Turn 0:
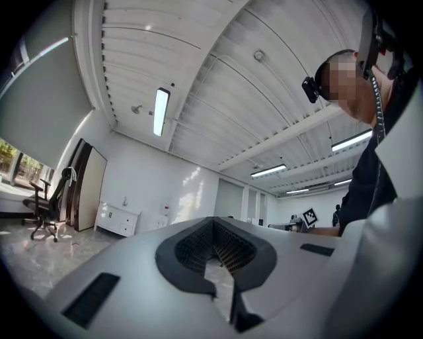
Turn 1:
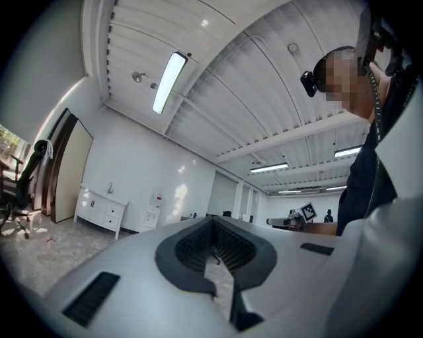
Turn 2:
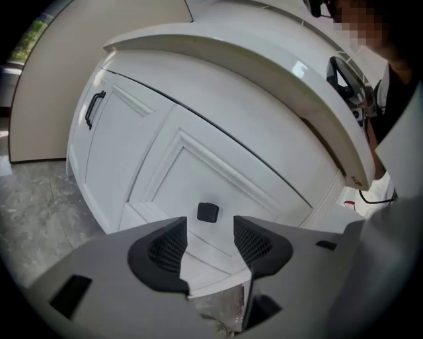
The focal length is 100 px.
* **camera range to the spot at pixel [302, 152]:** 0.52 meters
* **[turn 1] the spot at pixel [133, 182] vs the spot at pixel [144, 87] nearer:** the spot at pixel [144, 87]
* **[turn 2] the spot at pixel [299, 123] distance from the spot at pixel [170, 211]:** 1.00 meters
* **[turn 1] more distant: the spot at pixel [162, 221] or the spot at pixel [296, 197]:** the spot at pixel [296, 197]
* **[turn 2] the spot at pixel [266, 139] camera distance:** 0.55 meters
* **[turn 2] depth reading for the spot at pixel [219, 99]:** 0.55 meters
